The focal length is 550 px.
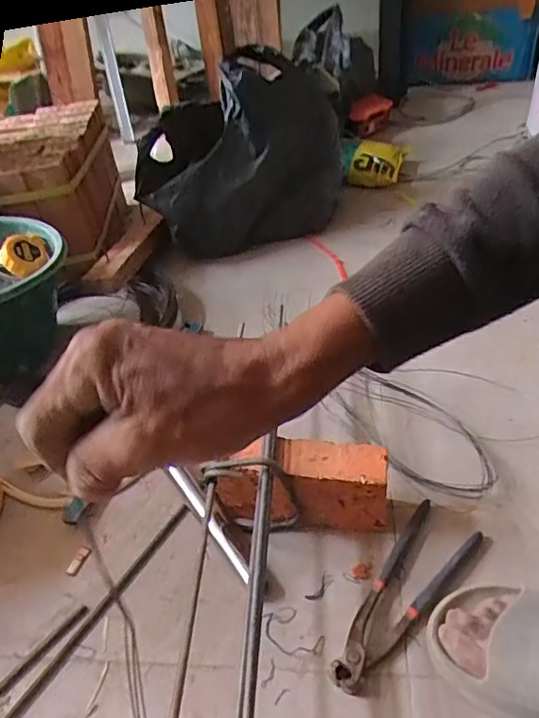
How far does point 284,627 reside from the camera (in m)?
0.559

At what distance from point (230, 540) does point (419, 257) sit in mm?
458

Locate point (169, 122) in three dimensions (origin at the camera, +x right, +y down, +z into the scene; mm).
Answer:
(-181, -431, 1006)

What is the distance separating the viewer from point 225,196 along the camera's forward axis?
3.564 feet

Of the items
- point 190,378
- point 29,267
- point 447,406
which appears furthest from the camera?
point 29,267

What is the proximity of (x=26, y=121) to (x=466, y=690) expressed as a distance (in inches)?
45.74

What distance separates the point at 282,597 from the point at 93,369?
1.429 feet

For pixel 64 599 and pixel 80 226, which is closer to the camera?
pixel 64 599

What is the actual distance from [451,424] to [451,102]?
116.8cm

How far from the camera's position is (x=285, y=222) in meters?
1.181

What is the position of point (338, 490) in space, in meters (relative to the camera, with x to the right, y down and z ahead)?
(0.073, 0.140, 0.587)

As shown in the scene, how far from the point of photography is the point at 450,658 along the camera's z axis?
0.508m

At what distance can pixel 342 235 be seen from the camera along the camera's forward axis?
110.1cm

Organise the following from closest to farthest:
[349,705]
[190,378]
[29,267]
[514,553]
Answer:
[190,378]
[349,705]
[514,553]
[29,267]

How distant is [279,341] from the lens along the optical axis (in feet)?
0.822

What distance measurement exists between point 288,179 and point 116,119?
796 mm

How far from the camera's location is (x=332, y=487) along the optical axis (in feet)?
1.921

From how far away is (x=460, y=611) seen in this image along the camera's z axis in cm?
52.0

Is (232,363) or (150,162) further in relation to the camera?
(150,162)

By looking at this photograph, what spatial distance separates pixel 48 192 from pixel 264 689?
810mm

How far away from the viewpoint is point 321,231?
116.2cm

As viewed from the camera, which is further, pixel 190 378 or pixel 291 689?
pixel 291 689

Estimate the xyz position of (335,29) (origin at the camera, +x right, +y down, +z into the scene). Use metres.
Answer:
(0.166, -0.834, 1.400)
